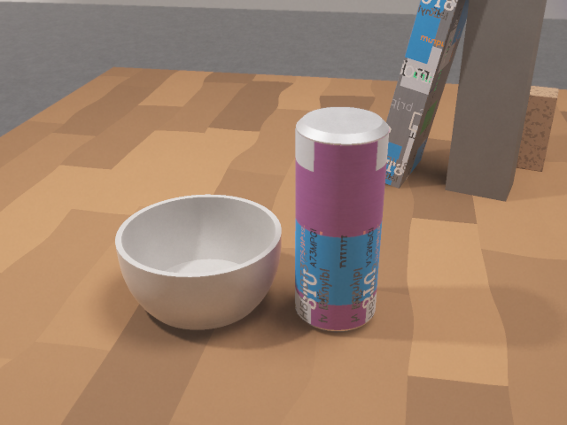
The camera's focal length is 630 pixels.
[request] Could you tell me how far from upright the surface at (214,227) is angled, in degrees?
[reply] 12°
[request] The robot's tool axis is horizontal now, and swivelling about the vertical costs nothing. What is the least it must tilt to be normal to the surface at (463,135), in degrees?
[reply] 0°
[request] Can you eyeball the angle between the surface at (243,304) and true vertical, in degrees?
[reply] 18°
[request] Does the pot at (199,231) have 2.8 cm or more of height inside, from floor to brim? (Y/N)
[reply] Y
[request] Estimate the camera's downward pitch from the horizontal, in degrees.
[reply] 28°
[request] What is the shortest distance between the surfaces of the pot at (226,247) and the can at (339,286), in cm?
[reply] 1.1 cm
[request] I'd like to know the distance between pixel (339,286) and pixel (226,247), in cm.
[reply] 11.9 cm
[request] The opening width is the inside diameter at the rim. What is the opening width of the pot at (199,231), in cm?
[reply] 10.0 cm
